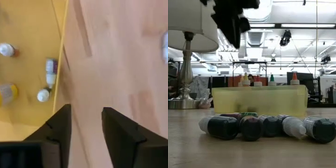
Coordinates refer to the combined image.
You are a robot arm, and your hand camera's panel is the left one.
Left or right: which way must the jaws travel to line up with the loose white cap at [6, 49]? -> Left
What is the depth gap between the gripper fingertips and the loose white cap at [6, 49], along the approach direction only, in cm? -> 12.8 cm
